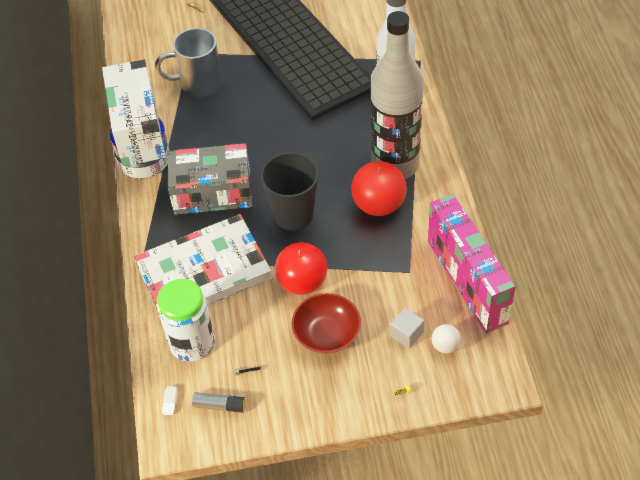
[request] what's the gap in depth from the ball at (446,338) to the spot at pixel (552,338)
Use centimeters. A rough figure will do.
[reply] 92
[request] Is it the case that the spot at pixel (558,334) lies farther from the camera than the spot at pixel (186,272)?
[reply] yes
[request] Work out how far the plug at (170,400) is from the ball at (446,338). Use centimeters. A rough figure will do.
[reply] 38
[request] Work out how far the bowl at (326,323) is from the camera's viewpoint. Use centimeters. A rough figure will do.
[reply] 154
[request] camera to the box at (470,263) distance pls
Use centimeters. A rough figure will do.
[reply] 147
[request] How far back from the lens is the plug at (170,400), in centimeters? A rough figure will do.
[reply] 147
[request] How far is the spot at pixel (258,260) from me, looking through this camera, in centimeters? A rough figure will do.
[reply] 158
